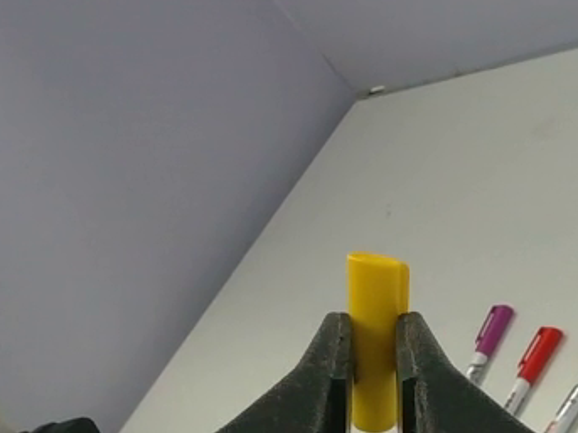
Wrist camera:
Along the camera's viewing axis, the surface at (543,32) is 70cm out.
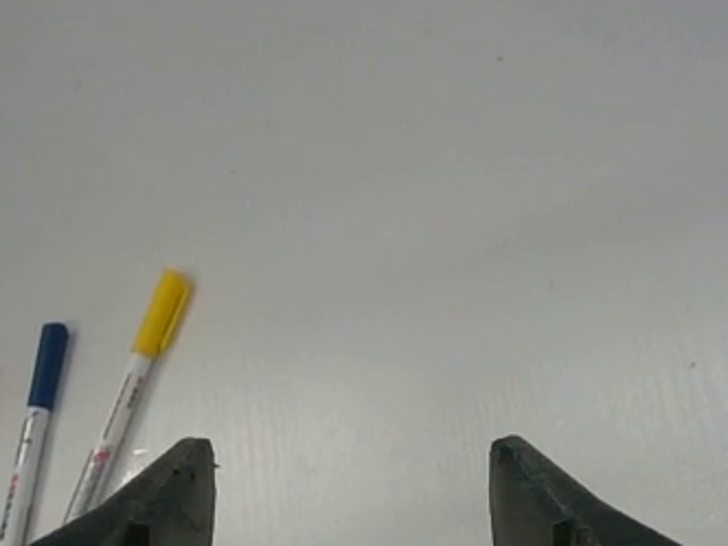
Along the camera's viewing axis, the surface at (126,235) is 42cm out.
